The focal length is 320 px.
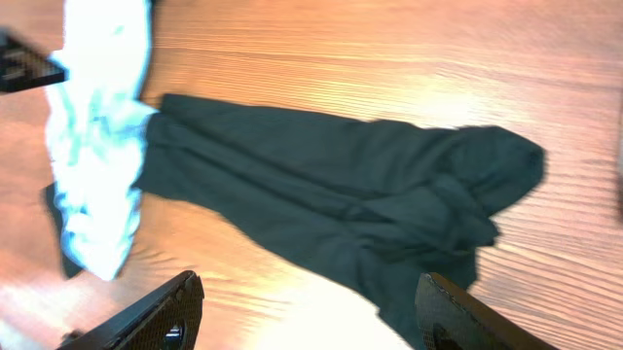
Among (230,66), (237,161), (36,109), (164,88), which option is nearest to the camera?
(237,161)

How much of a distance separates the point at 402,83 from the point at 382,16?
0.112 m

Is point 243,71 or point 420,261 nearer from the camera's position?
point 420,261

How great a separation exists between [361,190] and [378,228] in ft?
0.195

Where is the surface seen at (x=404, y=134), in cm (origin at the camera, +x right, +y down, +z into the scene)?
(13.2, -5.4, 43.5)

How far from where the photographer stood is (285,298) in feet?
1.559

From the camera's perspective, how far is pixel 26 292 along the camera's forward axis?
2.206 ft

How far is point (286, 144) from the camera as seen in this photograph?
1.624 ft

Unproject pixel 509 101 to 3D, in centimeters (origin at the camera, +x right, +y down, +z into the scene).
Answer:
(25.8, -9.3, 40.3)

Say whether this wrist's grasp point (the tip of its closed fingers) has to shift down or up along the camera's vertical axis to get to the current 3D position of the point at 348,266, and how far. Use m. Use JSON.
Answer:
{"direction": "down", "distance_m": 0.093}

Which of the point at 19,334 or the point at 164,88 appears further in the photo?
the point at 19,334

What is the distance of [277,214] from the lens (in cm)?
48.3

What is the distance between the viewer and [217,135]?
1.778ft

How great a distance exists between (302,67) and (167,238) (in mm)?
379

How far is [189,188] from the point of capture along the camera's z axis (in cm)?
53.7

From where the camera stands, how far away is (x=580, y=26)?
387mm

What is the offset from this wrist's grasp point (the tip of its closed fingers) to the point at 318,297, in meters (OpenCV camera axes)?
(0.015, 0.145, 0.364)

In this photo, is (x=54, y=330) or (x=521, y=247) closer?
(x=521, y=247)

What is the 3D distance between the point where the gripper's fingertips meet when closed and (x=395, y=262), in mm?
333

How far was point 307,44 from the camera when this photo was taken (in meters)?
0.510

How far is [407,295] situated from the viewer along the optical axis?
0.385m

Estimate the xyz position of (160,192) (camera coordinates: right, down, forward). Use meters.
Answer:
(-0.266, 0.033, 0.562)

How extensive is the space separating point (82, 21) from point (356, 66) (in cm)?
61.5

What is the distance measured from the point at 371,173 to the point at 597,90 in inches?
11.16

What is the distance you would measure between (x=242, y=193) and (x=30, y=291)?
1.834 ft

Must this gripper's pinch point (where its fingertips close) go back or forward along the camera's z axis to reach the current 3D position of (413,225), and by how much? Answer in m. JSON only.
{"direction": "forward", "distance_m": 0.309}

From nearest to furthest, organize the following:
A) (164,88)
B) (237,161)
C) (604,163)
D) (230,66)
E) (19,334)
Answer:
(604,163), (237,161), (230,66), (164,88), (19,334)
